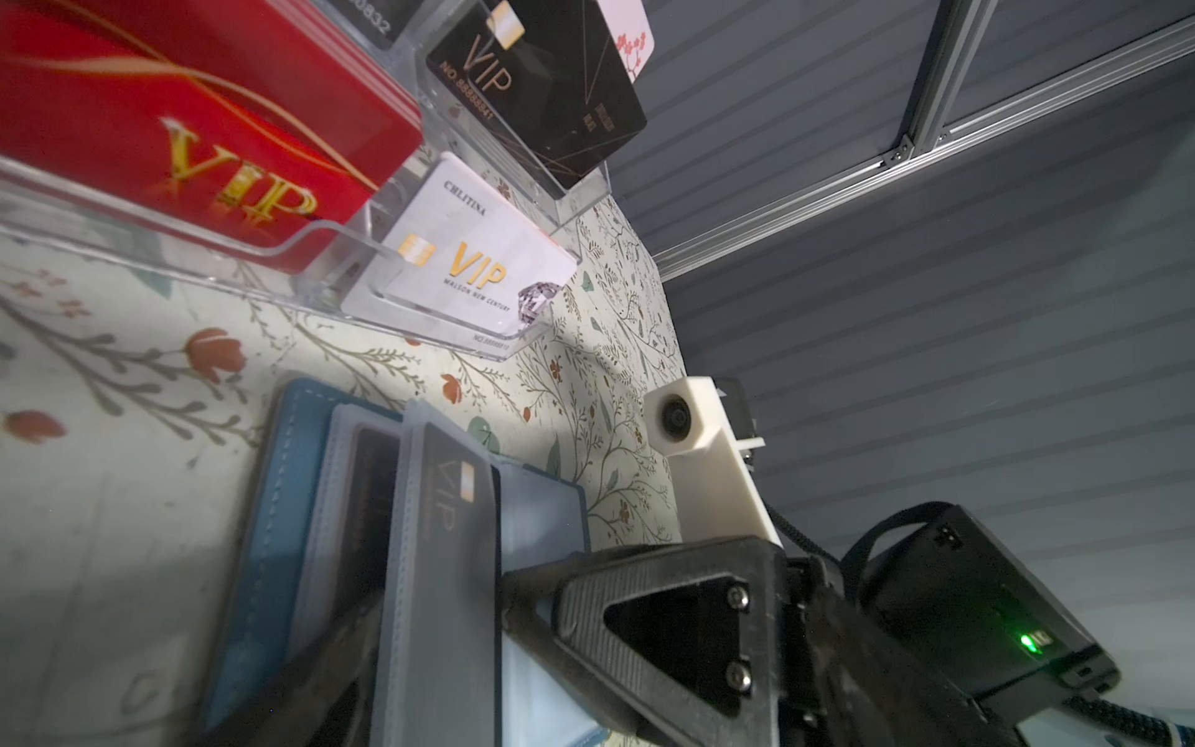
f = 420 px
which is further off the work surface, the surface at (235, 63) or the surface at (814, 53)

The surface at (814, 53).

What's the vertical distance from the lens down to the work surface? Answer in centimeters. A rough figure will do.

11 centimetres.

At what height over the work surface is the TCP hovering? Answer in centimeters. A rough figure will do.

6 centimetres.

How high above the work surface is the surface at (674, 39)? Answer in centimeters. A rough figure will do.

13 centimetres.

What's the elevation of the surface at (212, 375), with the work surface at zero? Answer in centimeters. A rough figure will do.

0 centimetres.

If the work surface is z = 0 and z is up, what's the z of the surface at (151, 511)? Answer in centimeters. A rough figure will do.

0 centimetres.

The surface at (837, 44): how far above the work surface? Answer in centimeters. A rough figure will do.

31 centimetres.

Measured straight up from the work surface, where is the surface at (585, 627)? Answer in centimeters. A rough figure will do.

5 centimetres.

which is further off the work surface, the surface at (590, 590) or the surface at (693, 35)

The surface at (693, 35).

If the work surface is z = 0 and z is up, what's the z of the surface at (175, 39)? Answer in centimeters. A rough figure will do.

4 centimetres.

